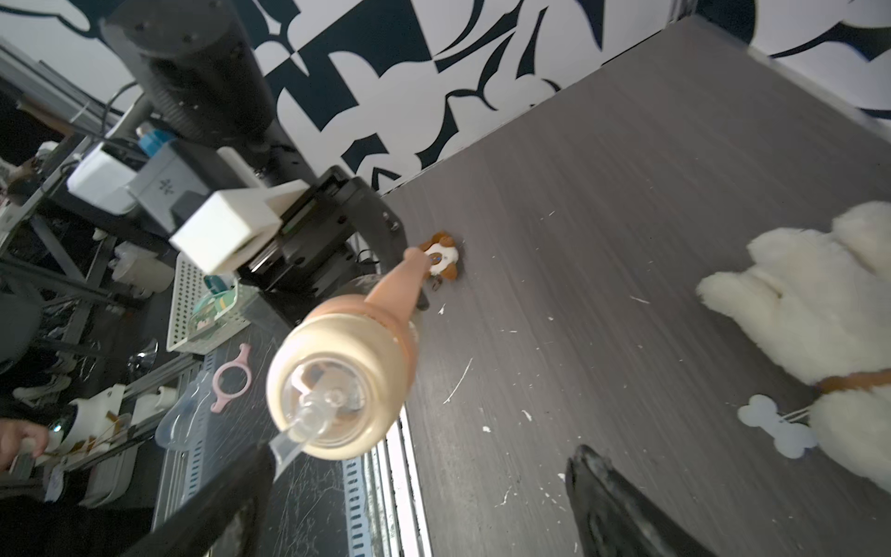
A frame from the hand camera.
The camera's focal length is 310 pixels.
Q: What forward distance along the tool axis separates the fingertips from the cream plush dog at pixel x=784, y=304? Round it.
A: 0.21 m
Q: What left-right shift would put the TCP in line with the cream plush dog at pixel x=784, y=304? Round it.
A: 0.36 m right
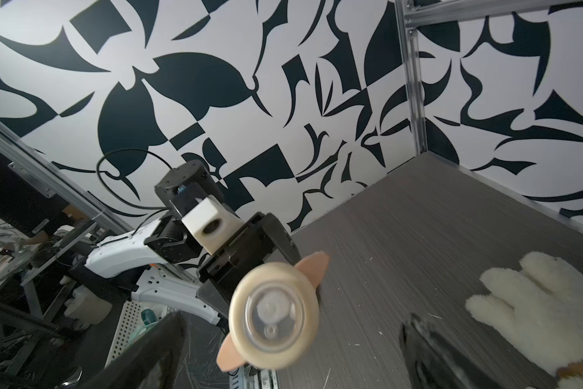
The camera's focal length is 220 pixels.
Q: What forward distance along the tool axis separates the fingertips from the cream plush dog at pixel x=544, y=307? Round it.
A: 0.16 m
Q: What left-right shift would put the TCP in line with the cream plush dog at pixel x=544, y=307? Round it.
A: 0.35 m right
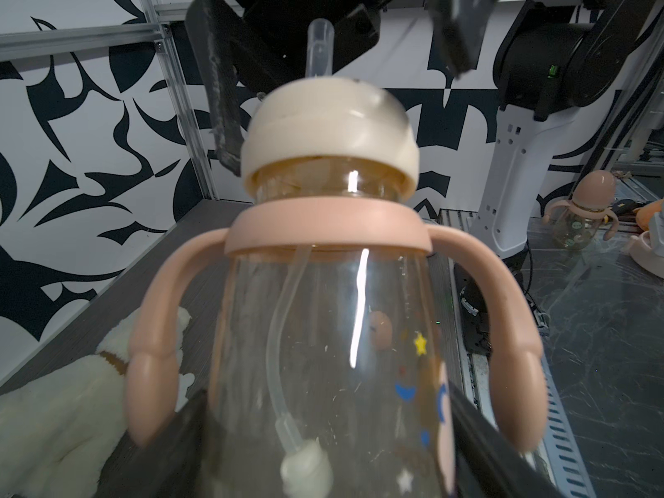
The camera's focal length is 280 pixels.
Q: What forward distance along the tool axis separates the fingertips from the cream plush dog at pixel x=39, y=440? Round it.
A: 0.11 m
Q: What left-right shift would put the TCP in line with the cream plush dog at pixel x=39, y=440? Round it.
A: 0.29 m left
